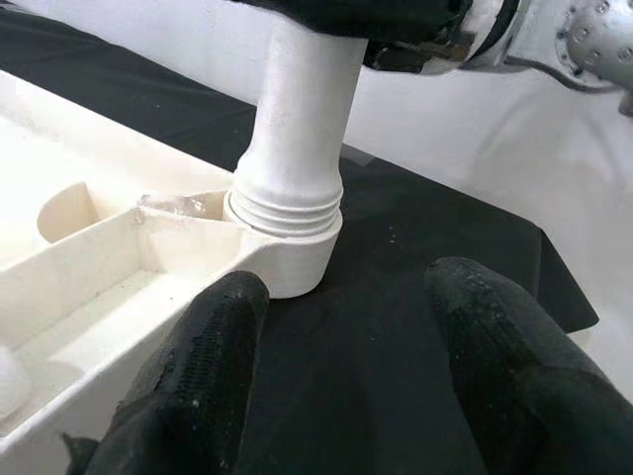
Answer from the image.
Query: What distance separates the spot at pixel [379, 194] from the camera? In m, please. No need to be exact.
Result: Roughly 0.36 meters from the viewpoint.
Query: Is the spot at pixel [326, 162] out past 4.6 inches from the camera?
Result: Yep
